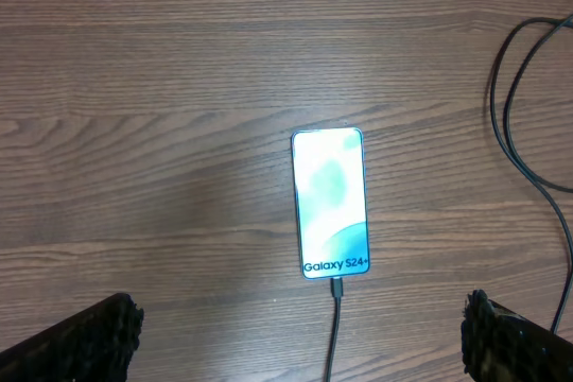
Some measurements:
<question>Can the hand, opened 0.04 m, get around the phone?
A: No B: Yes</question>
<answer>A: No</answer>
<question>What would the phone measure tip to tip?
A: 0.157 m B: 0.083 m</question>
<answer>A: 0.157 m</answer>
<question>Distance of the phone from the lens?
A: 0.367 m B: 0.168 m C: 0.035 m D: 0.077 m</question>
<answer>A: 0.367 m</answer>
